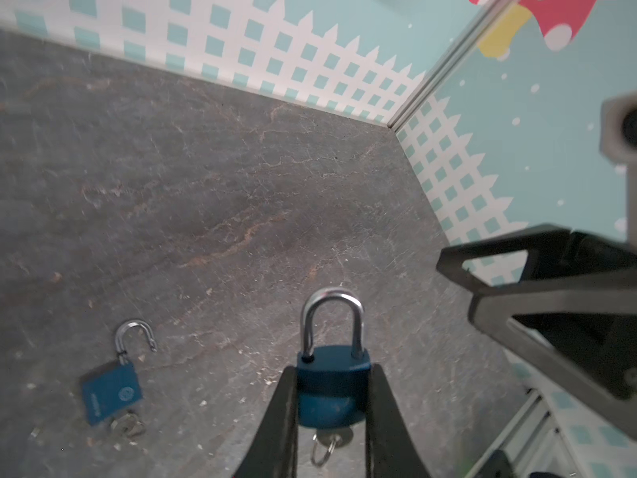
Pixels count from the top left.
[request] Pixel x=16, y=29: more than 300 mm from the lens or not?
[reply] Yes
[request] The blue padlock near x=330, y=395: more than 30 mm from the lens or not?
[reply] Yes
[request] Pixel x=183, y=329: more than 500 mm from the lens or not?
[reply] No
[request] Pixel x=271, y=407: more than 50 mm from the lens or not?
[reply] Yes
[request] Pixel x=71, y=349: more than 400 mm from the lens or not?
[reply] No
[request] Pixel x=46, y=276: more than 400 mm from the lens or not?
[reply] No
